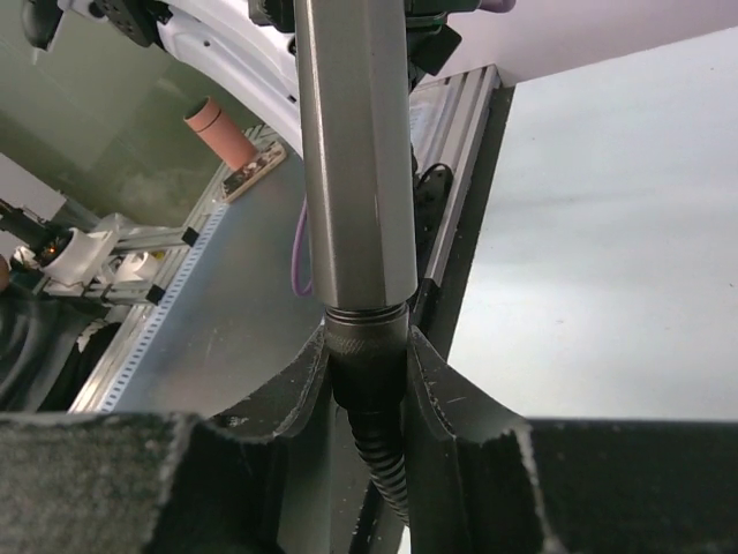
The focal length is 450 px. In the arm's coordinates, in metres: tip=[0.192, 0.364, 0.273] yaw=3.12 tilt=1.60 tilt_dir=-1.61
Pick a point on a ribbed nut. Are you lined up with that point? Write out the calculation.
Ribbed nut: at (367, 344)
Spot straight below the gripper: (536, 510)
Error right in the picture ≈ 0.011 m (measured parallel to the ground, though from here the point appears left of the landing spot)
Error up in the picture ≈ -0.022 m (measured parallel to the ground, though from here the point appears above the landing spot)
Picture right, in the arm's axes = (cos(yaw), sin(yaw)) = (cos(3.12), sin(3.12)) = (-1.000, 0.022)
Picture up, in the arm's axes = (-sin(yaw), cos(yaw)) = (-0.022, -1.000)
Move = error right * picture right + error up * picture up = 0.011 * (-1.000, 0.022) + (-0.022) * (-0.022, -1.000) = (-0.011, 0.022) m
Target = tip + move = (0.192, 0.364) + (-0.011, 0.022) = (0.181, 0.386) m
Distance to move = sqrt((-0.011)^2 + 0.022^2) = 0.025 m
Lined up (within 0.02 m)? 0.025 >= 0.02, so no
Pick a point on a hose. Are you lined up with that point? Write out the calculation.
Hose: at (386, 463)
Spot straight below the gripper: (536, 510)
Error right in the picture ≈ 0.001 m
Error up in the picture ≈ -0.040 m (measured parallel to the ground, though from here the point appears above the landing spot)
Picture right, in the arm's axes = (cos(yaw), sin(yaw)) = (cos(3.12), sin(3.12)) = (-1.000, 0.022)
Picture up, in the arm's axes = (-sin(yaw), cos(yaw)) = (-0.022, -1.000)
Move = error right * picture right + error up * picture up = 0.001 * (-1.000, 0.022) + (-0.040) * (-0.022, -1.000) = (0.000, 0.040) m
Target = tip + move = (0.192, 0.364) + (0.000, 0.040) = (0.192, 0.404) m
Distance to move = sqrt(0.000^2 + 0.040^2) = 0.040 m
Lined up (within 0.02 m)? 0.040 >= 0.02, so no
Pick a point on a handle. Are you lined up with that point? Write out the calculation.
Handle: at (352, 150)
Spot straight below the gripper: (536, 510)
Error right in the picture ≈ 0.027 m (measured parallel to the ground, though from here the point appears left of the landing spot)
Error up in the picture ≈ 0.005 m
Picture right, in the arm's axes = (cos(yaw), sin(yaw)) = (cos(3.12), sin(3.12)) = (-1.000, 0.022)
Picture up, in the arm's axes = (-sin(yaw), cos(yaw)) = (-0.022, -1.000)
Move = error right * picture right + error up * picture up = 0.027 * (-1.000, 0.022) + 0.005 * (-0.022, -1.000) = (-0.027, -0.004) m
Target = tip + move = (0.192, 0.364) + (-0.027, -0.004) = (0.165, 0.360) m
Distance to move = sqrt((-0.027)^2 + (-0.004)^2) = 0.027 m
Lined up (within 0.02 m)? 0.027 >= 0.02, so no
